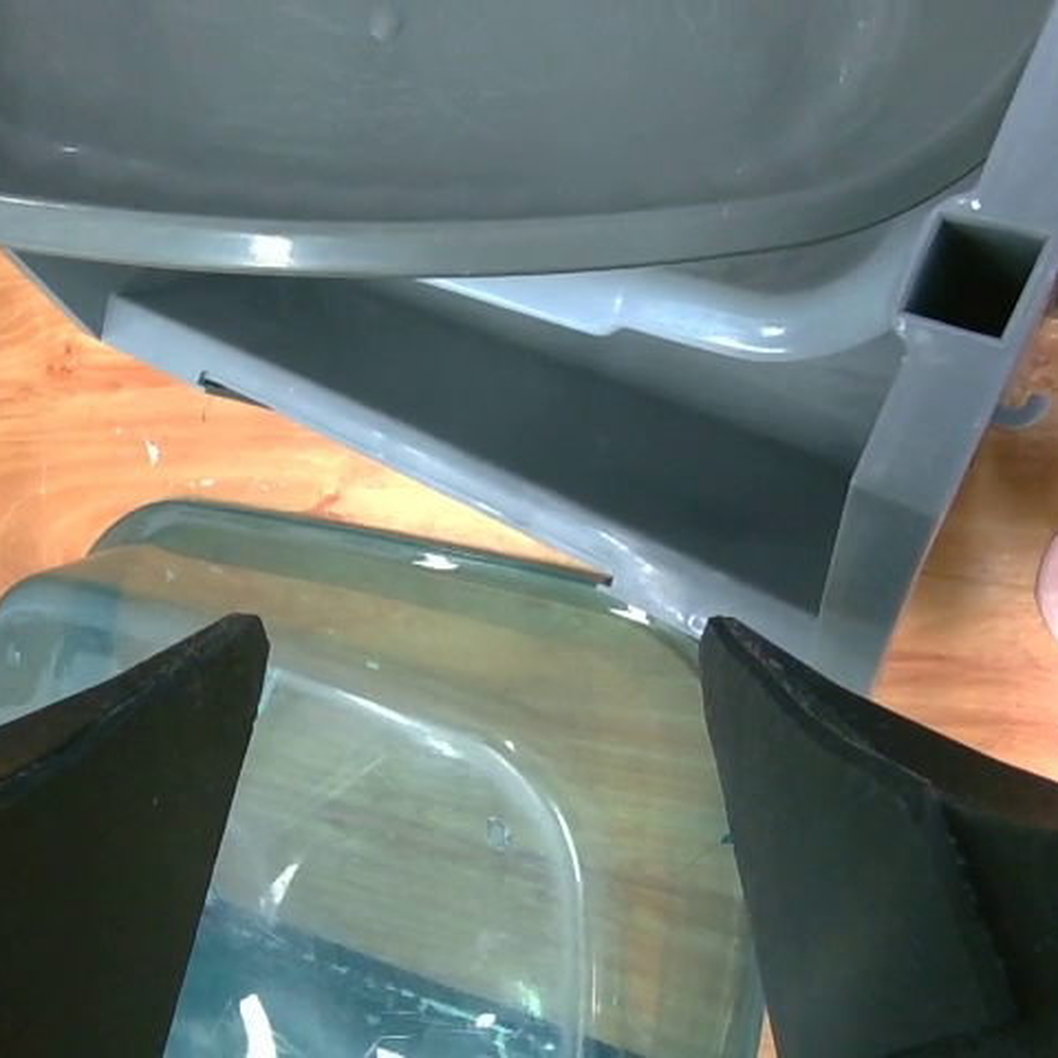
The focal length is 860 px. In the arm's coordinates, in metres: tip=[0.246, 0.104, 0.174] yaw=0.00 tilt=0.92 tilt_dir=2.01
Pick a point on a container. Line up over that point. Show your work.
Container: at (474, 860)
Where the gripper would land: (639, 585)
Offset right in the image ≈ -0.105 m
Offset up in the image ≈ -0.132 m
Image right, in the arm's axes = (cos(yaw), sin(yaw)) = (cos(0.00), sin(0.00)) = (1.000, 0.000)
Image up, in the arm's axes = (-sin(yaw), cos(yaw)) = (0.000, 1.000)
Move = offset right * image right + offset up * image up = -0.105 * (1.000, 0.000) + (-0.132) * (0.000, 1.000) = (-0.105, -0.132) m
Goal = tip + move = (0.246, 0.104) + (-0.105, -0.132) = (0.141, -0.028) m
Distance to move = sqrt((-0.105)^2 + (-0.132)^2) = 0.169 m
Already lined up (within 0.02 m)? 0.169 >= 0.02, so no
